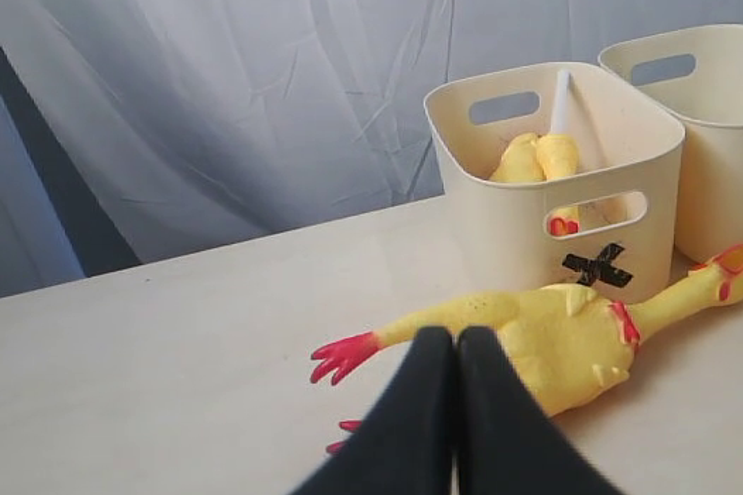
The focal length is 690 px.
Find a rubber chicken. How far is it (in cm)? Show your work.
Pixel: (569, 340)
Opposite edges: (534, 291), (556, 411)
Span in pixels = sqrt((556 - 534)^2 + (411 - 291)^2) = 122 px
Physical span ≈ 8.2 cm
Distance from the camera = focal length * physical span / span in pixels = 690 * 8.2 / 122 = 46.4 cm
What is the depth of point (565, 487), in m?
0.071
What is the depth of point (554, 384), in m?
0.457
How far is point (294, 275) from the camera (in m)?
0.690
